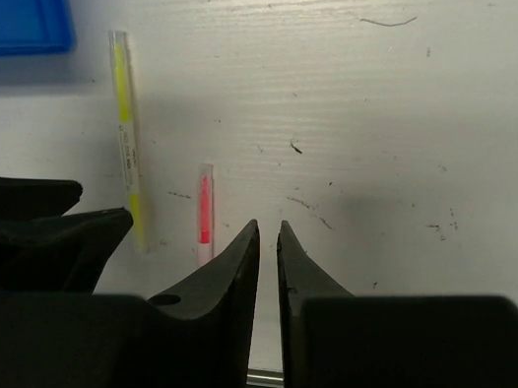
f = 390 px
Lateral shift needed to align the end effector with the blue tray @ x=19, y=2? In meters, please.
Left: 0.131 m
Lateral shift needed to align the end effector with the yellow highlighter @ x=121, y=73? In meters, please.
Left: 0.094 m
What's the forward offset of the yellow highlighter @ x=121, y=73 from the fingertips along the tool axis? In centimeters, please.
11.9 cm
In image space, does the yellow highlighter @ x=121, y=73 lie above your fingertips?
Yes
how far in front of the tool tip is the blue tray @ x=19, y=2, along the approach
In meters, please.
0.114 m
